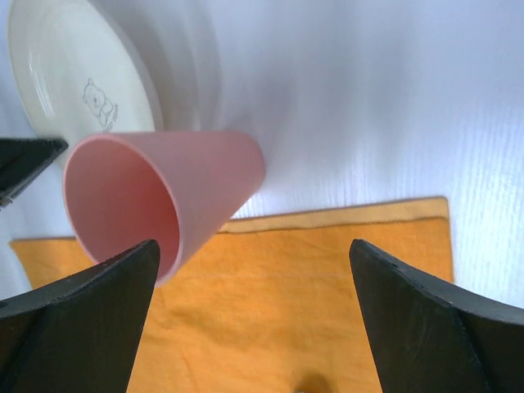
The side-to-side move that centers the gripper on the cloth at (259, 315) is 0.1 cm right.
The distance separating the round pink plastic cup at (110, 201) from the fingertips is 10.4 cm.
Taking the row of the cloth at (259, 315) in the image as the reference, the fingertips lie above it.
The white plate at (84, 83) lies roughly 27.7 cm from the fingertips.
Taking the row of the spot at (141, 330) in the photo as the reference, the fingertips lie above it.
